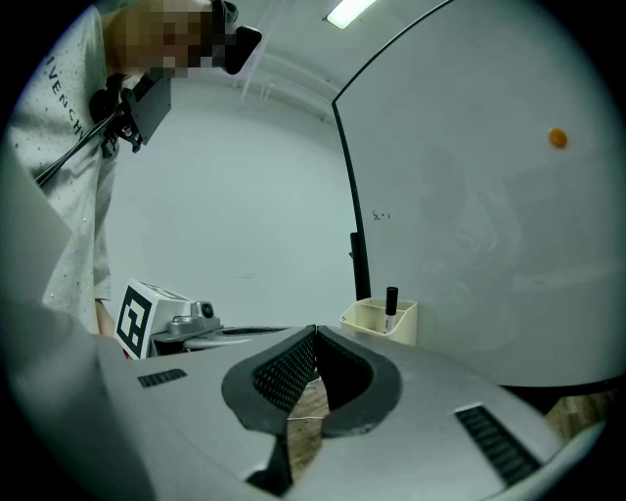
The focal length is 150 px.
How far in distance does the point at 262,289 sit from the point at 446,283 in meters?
1.072

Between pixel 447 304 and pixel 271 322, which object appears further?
pixel 271 322

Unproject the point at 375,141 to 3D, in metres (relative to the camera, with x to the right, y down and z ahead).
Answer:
(0.158, -0.288, 0.323)

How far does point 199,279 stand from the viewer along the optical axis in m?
0.826

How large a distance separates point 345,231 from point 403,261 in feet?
4.843

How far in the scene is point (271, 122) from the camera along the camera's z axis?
136.4cm

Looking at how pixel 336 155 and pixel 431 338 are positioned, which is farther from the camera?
pixel 336 155

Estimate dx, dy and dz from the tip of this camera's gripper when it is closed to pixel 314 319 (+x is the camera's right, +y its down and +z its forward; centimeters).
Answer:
(-0.3, 57.9, 115.9)

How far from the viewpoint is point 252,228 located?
1.071 m

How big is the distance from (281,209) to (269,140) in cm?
82.4

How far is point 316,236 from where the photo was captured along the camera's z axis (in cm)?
144.1

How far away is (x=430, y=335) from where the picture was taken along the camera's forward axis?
0.213m

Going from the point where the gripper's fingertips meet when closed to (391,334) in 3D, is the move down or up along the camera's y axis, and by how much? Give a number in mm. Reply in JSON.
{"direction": "down", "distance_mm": 69}

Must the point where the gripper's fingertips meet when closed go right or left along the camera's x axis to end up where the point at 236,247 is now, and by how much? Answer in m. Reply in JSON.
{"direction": "left", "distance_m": 0.563}

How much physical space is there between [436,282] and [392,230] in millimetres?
139

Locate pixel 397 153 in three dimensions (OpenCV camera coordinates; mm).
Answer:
(186, -220, 274)

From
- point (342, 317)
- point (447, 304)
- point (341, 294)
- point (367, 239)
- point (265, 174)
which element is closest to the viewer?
point (447, 304)

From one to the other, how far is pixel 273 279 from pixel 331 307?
0.655m

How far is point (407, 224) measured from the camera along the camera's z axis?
270 mm

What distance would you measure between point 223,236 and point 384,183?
1.037 metres

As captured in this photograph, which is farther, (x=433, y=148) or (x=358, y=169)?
(x=358, y=169)

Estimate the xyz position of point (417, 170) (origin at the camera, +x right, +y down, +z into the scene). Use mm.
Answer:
(204, -159, 241)

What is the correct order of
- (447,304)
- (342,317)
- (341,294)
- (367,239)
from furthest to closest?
(341,294) > (367,239) > (342,317) > (447,304)

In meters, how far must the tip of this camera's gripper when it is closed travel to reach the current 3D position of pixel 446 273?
0.252

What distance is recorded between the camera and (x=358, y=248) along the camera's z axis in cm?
38.0

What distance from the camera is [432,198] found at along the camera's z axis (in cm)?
22.1

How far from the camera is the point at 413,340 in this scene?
0.227 meters
